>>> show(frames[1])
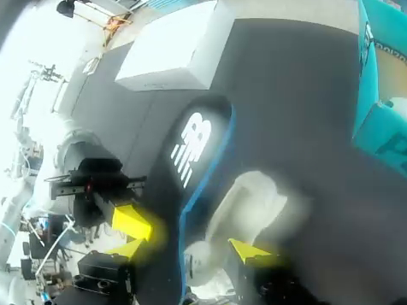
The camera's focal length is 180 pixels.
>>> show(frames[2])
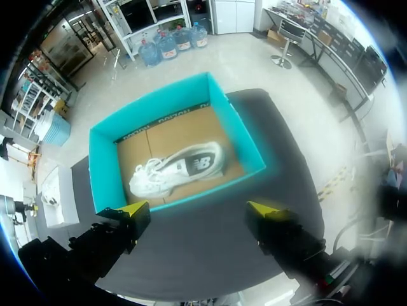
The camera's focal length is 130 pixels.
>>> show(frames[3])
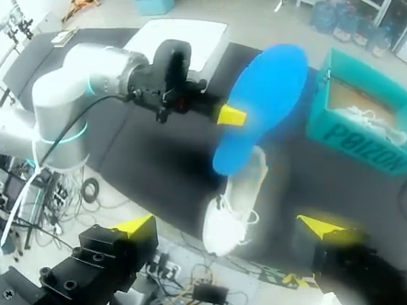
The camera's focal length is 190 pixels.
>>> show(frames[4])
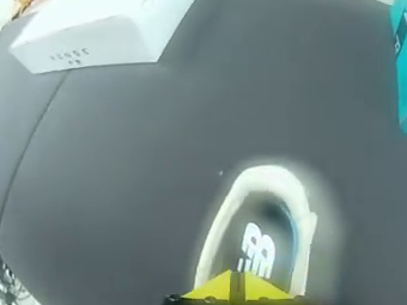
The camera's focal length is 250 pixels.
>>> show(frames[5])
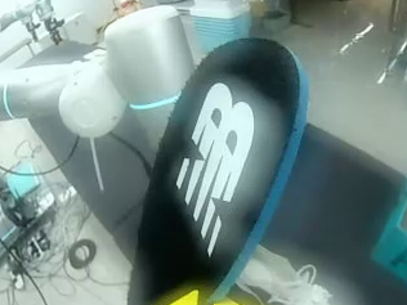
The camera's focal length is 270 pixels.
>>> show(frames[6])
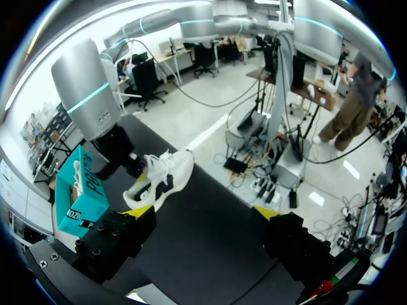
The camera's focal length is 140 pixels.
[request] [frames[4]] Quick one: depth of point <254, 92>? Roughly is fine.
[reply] It's 31 centimetres away.
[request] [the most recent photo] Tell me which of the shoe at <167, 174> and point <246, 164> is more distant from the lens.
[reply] The farther one is point <246, 164>.
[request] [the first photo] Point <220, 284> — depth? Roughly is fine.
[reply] 26 centimetres.
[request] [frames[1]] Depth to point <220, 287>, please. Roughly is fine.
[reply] Estimated at 26 centimetres.
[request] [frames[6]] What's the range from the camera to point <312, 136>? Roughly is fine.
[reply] Estimated at 138 centimetres.
